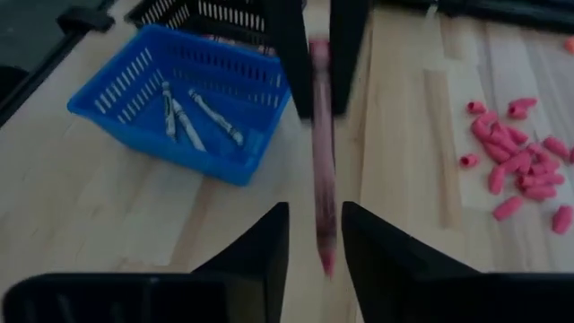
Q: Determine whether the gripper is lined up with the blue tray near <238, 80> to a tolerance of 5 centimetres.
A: no
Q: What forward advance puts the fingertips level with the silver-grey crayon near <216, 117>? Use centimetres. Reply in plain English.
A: Projected onto the approach axis, the distance from the fingertips to the silver-grey crayon near <216, 117> comes to 18.0 centimetres.
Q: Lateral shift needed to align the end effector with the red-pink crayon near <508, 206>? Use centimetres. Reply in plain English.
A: Compared with the fingertips, the red-pink crayon near <508, 206> sits off to the side by 18.4 centimetres to the right.
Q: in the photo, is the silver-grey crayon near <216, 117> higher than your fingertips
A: Yes.
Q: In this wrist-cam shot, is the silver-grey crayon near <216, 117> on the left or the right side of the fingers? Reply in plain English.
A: In this image, the silver-grey crayon near <216, 117> sits on the gripper's left.
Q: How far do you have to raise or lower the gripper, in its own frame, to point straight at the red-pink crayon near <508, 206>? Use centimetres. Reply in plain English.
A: The gripper's vertical error to the red-pink crayon near <508, 206>, expressed in its own frame, is 7.2 centimetres down.
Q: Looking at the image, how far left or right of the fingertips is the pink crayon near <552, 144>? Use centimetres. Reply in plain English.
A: For the fingers to line up with the pink crayon near <552, 144>, the hand should shift 26.1 centimetres to the right.
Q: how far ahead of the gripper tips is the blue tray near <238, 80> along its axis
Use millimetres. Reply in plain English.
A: In the pointing direction, the distance still to close between the jaws and the blue tray near <238, 80> is 197 millimetres.
